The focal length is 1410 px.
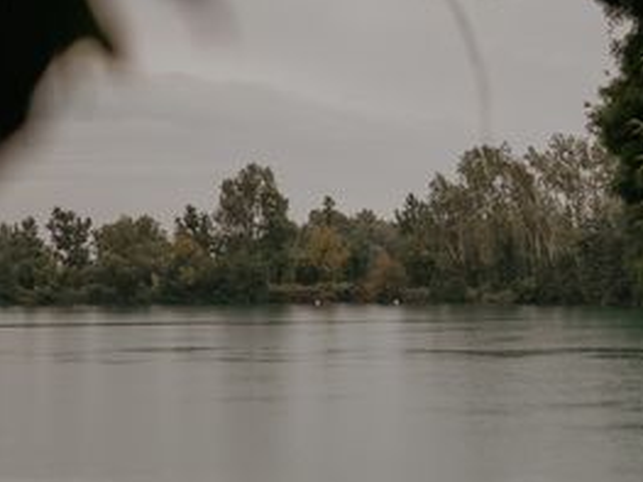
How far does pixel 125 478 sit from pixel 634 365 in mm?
27801

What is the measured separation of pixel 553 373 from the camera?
172 ft

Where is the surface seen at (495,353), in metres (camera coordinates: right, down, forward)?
(8.01, 5.17, 65.41)

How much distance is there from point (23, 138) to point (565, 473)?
28482 mm

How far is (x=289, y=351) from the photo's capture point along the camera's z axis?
74281mm

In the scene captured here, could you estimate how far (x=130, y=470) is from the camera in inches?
1252

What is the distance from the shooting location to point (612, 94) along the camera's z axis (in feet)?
58.8

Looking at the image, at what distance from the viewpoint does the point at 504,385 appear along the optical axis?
49.1m

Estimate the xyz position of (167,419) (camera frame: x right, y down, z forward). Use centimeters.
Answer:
(-441, 511, 4190)

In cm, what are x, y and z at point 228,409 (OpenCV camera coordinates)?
(-280, 510, 4405)

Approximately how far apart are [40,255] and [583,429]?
109 feet

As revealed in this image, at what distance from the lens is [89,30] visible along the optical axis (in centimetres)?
110

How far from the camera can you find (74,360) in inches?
2695

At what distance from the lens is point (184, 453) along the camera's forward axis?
3428 centimetres

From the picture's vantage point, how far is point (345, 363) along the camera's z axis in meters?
64.0
